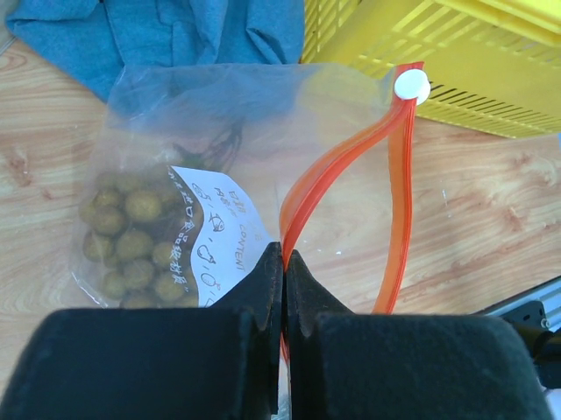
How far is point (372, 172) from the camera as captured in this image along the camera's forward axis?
17.32 inches

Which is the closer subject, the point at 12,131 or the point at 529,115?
the point at 12,131

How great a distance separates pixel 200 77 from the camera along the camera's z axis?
33.8 cm

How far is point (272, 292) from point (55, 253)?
11.61 inches

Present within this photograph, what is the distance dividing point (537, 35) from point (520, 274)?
1.363 ft

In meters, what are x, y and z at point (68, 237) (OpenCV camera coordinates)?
(-0.199, 0.022, 0.310)

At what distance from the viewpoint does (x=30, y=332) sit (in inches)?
11.60

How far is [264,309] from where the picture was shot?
80mm

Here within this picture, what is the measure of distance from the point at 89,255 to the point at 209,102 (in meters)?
0.189

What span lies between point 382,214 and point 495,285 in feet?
0.757

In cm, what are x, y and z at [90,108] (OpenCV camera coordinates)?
(-18.6, -10.0, 32.3)

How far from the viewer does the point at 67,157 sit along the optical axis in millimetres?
314

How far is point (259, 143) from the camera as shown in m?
0.388

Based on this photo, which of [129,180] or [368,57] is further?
[129,180]

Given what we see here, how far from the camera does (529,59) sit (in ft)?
0.939

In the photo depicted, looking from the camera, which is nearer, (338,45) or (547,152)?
(338,45)

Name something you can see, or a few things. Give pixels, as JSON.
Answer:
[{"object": "white label", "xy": [215, 236]}, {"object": "clear zip-top bag", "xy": [175, 114]}]

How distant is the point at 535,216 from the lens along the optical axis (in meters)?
0.557
